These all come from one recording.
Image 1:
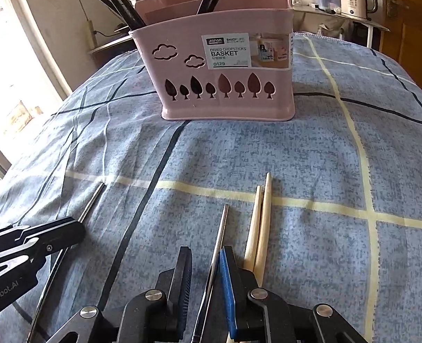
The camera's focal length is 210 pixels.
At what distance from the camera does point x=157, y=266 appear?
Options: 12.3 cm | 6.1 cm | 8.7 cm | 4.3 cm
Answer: 12.3 cm
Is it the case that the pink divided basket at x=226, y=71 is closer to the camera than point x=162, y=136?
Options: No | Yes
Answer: Yes
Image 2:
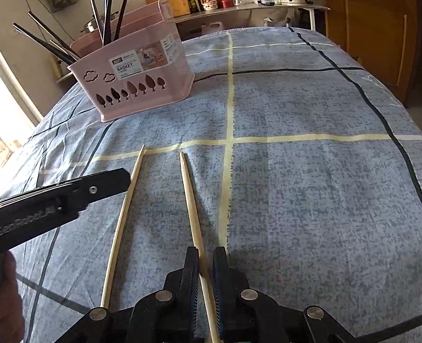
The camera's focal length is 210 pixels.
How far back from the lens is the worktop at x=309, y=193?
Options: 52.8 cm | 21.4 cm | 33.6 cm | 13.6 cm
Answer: 13.6 cm
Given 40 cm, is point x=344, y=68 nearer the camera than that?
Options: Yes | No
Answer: Yes
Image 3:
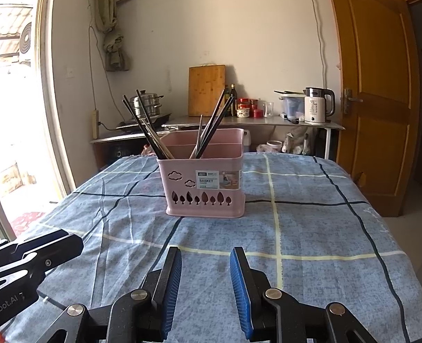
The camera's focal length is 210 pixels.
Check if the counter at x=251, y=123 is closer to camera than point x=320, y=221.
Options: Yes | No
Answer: No
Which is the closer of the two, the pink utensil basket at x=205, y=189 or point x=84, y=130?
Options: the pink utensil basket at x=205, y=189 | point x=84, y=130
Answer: the pink utensil basket at x=205, y=189
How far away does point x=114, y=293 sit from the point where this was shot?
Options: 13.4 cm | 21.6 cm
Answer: 21.6 cm
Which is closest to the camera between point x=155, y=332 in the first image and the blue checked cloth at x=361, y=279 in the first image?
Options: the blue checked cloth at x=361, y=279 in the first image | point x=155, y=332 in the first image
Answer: point x=155, y=332 in the first image
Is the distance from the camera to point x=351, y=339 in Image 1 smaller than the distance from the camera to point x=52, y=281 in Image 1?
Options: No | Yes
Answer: Yes
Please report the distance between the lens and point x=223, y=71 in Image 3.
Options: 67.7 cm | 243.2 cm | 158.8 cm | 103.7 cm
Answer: 158.8 cm
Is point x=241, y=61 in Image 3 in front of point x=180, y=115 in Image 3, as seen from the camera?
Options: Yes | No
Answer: Yes
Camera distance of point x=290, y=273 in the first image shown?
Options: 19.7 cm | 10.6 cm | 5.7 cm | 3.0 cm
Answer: 10.6 cm
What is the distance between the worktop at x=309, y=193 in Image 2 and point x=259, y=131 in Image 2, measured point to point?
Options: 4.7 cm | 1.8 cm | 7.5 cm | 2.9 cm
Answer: 7.5 cm
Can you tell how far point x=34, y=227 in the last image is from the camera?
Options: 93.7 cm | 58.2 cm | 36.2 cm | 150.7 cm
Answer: 36.2 cm
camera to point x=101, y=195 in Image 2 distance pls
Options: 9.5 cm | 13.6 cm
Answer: 13.6 cm
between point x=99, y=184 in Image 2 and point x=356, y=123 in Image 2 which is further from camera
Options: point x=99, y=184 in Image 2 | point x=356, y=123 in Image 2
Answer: point x=356, y=123 in Image 2
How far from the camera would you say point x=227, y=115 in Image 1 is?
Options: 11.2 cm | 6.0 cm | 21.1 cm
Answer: 21.1 cm
